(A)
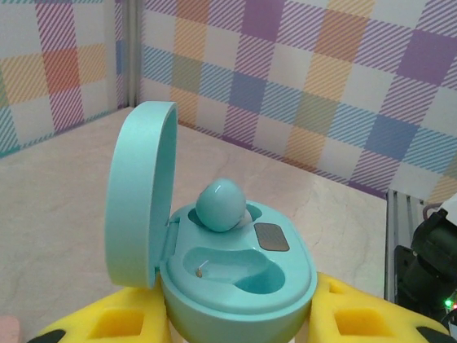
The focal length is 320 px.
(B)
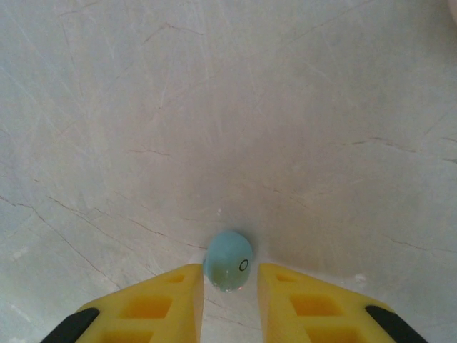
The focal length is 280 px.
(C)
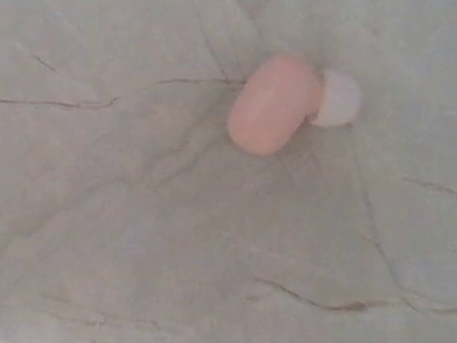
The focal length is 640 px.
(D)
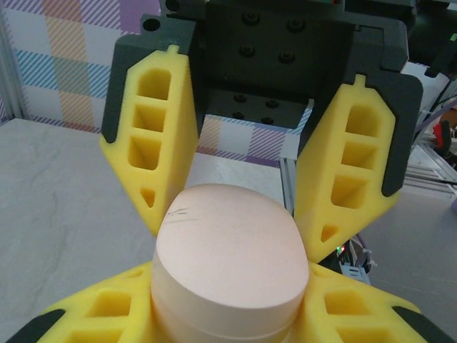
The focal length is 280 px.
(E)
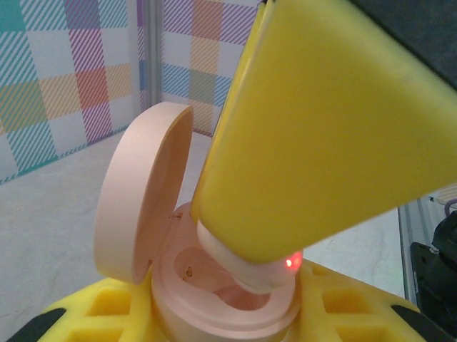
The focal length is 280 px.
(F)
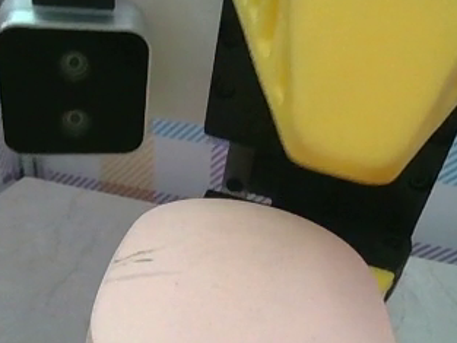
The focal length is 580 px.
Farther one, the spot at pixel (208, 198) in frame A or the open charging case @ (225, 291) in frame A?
The spot at pixel (208, 198) in frame A.
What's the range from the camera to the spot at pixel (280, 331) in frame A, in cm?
6.7 cm.
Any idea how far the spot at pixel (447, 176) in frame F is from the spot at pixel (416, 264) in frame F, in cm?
11.7 cm.
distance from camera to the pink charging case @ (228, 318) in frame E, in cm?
6.7 cm.
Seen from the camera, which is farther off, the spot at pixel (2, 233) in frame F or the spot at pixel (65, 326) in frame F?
The spot at pixel (2, 233) in frame F.
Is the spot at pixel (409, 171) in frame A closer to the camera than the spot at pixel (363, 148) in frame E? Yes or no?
No.
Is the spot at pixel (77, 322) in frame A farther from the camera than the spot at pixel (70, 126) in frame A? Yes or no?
No.
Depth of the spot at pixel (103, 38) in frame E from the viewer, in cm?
67.5 cm.
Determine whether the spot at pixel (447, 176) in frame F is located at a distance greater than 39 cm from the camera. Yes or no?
Yes.
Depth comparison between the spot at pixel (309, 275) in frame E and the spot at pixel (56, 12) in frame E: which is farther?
The spot at pixel (56, 12) in frame E.
